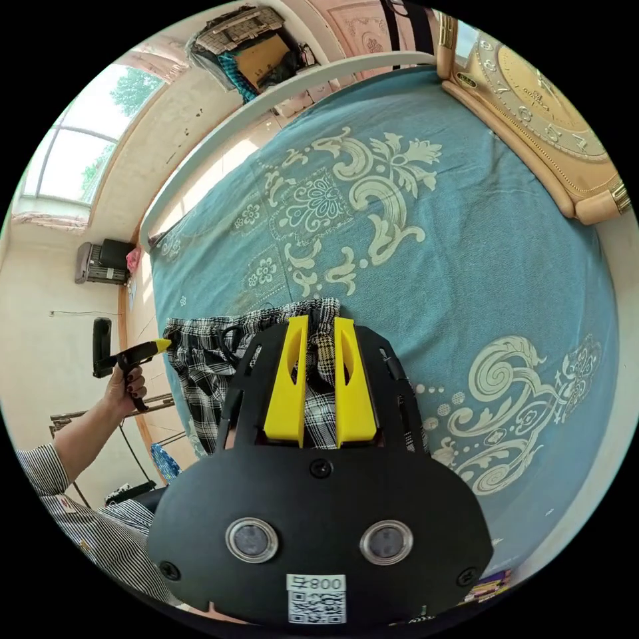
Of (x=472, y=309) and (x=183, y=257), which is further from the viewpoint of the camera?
(x=183, y=257)

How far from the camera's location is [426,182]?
14.8cm

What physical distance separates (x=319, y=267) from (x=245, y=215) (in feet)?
0.495

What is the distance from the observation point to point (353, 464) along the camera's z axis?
0.045 metres

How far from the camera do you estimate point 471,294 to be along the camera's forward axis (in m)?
0.139

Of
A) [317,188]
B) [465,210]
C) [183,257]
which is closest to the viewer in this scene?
[465,210]

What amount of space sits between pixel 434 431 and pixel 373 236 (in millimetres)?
212

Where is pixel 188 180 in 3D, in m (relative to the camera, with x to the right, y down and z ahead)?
(-1.291, -1.399, 1.218)

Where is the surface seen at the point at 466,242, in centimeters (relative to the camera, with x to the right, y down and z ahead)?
(14.3, -7.9, 13.8)

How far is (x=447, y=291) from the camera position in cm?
14.9

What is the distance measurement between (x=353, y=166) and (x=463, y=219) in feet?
0.463

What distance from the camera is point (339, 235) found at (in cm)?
19.0

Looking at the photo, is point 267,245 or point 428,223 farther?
point 267,245

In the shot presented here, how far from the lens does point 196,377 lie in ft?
0.836

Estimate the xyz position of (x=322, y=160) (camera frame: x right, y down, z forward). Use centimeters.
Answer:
(0.4, -21.7, 19.1)

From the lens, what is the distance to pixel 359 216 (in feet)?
0.592

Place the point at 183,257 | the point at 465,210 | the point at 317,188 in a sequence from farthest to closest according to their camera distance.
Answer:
the point at 183,257
the point at 317,188
the point at 465,210

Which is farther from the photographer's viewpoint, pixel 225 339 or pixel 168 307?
pixel 168 307

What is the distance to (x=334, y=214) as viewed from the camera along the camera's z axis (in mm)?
191

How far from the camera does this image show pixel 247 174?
9.33 inches

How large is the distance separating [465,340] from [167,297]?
20.00 inches

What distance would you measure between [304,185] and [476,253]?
21.6 centimetres
